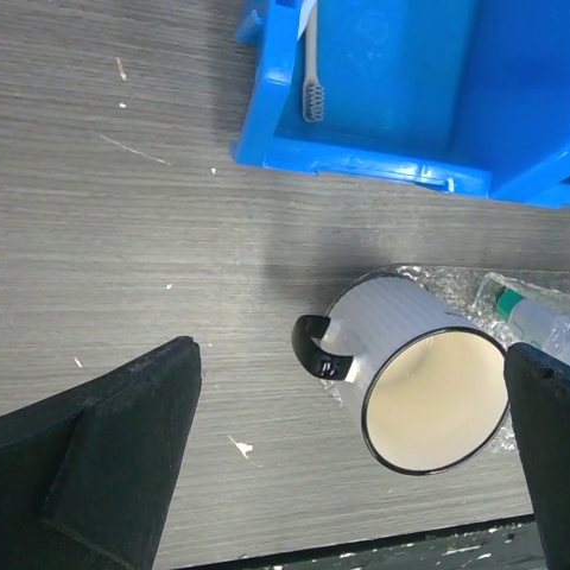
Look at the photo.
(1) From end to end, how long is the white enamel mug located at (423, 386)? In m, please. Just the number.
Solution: 0.122
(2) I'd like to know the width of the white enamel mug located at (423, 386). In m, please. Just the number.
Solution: 0.076
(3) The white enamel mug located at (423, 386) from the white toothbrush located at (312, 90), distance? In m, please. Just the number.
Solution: 0.197
